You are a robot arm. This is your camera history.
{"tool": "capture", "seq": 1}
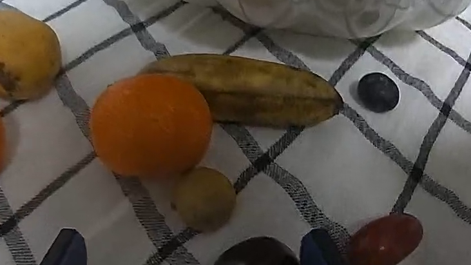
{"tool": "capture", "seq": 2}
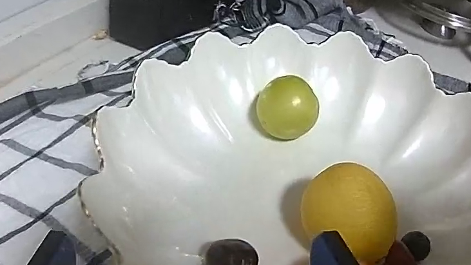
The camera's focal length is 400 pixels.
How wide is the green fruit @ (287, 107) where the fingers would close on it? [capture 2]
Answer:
About 51 mm.
